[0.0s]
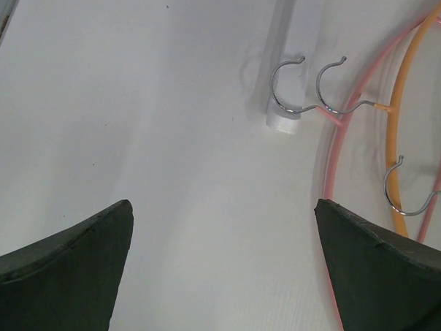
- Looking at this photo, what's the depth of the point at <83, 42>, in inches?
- Estimated at 12.4 inches.
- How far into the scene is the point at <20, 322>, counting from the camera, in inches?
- 2.8 inches from the camera.
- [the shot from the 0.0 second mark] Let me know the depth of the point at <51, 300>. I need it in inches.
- Looks like 3.2 inches.
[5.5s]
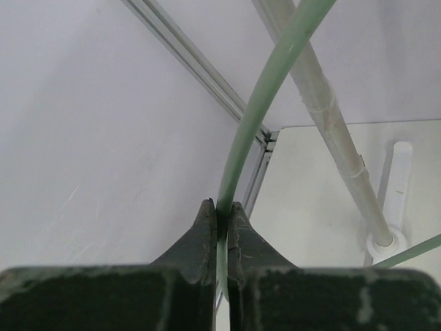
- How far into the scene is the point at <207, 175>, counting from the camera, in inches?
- Roughly 27.0 inches.
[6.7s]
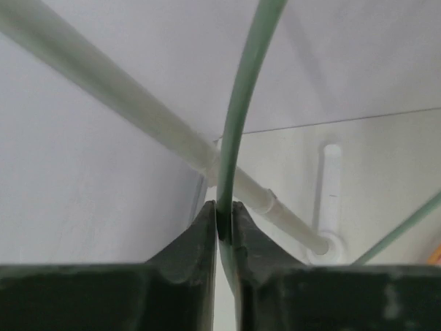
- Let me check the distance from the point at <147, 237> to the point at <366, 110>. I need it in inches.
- About 19.1 inches.
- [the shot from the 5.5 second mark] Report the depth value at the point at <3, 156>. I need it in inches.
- Roughly 16.3 inches from the viewpoint.
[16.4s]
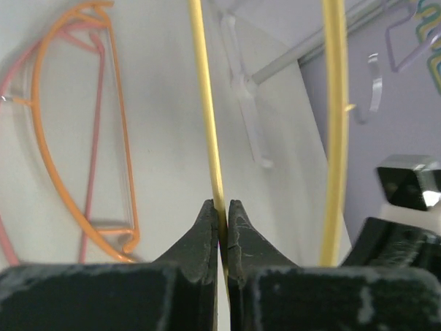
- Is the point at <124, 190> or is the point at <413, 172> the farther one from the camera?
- The point at <124, 190> is deeper.
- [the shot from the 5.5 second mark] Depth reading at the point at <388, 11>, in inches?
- Roughly 15.7 inches from the viewpoint.
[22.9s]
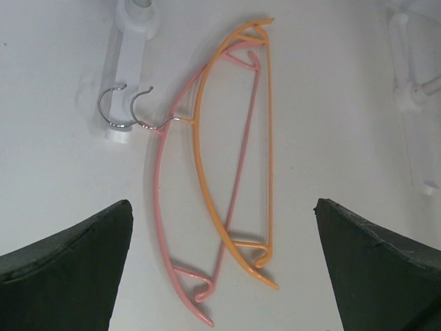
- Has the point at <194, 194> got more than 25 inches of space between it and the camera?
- No.
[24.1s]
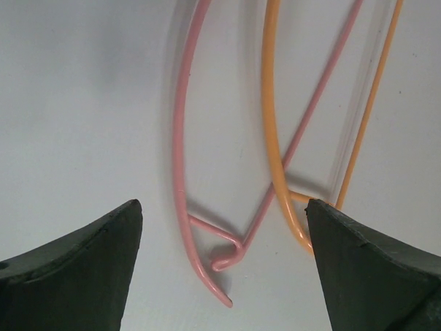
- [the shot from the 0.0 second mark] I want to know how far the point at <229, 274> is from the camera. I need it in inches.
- It's 11.1 inches away.
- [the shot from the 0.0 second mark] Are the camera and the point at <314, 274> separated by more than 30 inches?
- No.
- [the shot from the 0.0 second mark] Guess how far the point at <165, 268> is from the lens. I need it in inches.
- The point at <165, 268> sits about 11.0 inches away.
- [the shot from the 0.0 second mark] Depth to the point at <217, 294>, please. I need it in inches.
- 11.0 inches, roughly.
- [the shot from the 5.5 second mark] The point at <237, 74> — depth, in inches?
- 24.8 inches, roughly.
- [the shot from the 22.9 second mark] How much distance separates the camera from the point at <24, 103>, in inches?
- About 14.2 inches.
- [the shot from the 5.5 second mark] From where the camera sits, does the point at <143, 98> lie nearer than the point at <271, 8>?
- No.
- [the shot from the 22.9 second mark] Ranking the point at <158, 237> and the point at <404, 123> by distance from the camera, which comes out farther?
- The point at <404, 123> is more distant.
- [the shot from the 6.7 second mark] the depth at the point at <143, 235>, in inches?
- Maybe 25.4 inches.
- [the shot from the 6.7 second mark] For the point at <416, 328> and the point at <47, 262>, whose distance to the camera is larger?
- The point at <47, 262> is more distant.
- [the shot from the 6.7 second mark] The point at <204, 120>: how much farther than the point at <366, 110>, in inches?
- The gap is 6.0 inches.
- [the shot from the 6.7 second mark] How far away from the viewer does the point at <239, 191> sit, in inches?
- The depth is 10.3 inches.
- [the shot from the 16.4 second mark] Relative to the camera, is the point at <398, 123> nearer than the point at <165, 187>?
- No.
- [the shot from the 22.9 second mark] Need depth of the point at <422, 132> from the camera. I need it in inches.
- It's about 22.2 inches away.
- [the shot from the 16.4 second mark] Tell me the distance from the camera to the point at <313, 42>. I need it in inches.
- That's 22.9 inches.
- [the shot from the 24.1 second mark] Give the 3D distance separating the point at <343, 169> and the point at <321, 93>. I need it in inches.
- It's about 2.7 inches.
